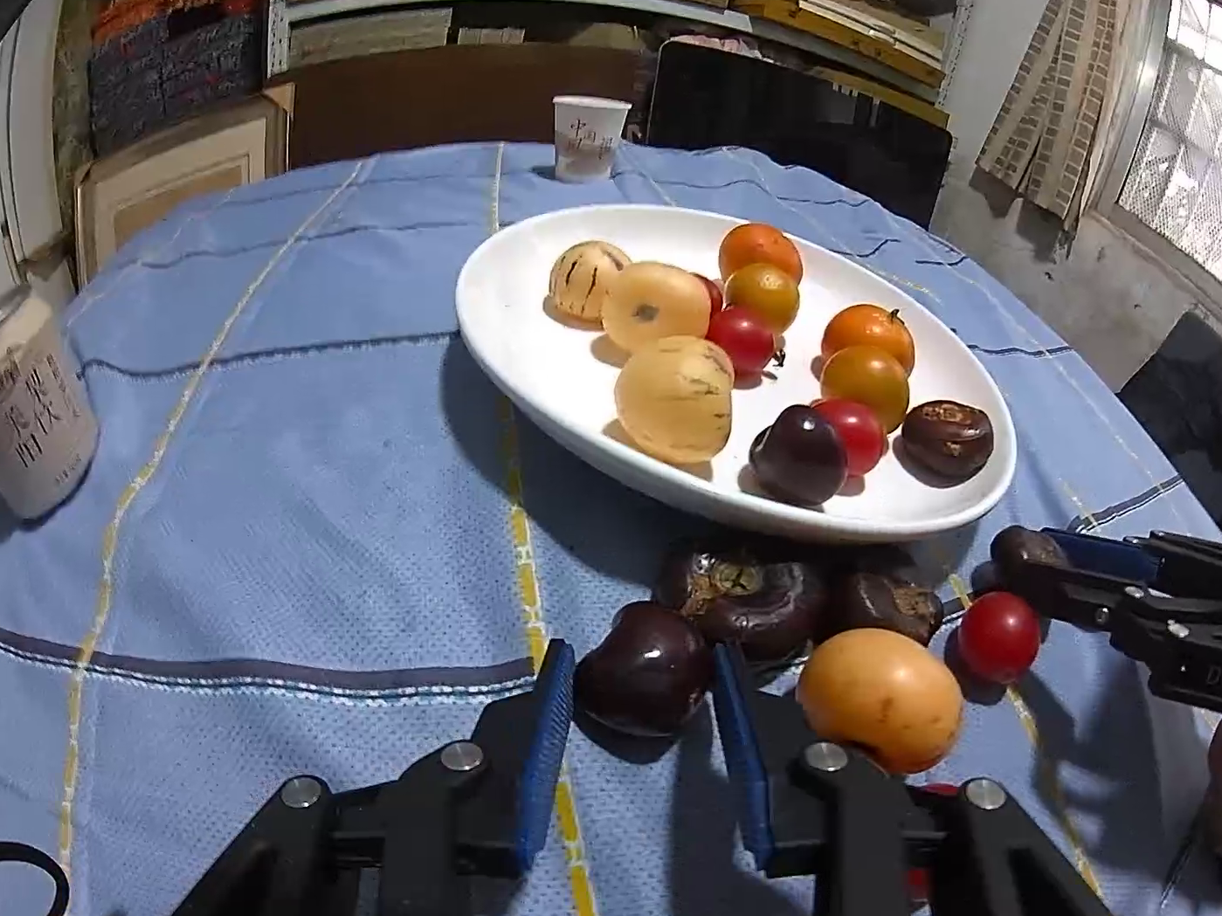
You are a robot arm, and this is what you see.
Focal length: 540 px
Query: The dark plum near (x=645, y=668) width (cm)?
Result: about 2.7 cm
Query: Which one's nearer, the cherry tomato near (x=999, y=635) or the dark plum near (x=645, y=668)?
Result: the dark plum
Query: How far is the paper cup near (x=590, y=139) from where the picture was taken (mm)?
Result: about 395 mm
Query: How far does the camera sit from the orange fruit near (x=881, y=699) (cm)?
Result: about 10.6 cm
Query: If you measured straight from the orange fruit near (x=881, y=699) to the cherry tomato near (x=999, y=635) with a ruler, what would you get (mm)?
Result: about 67 mm
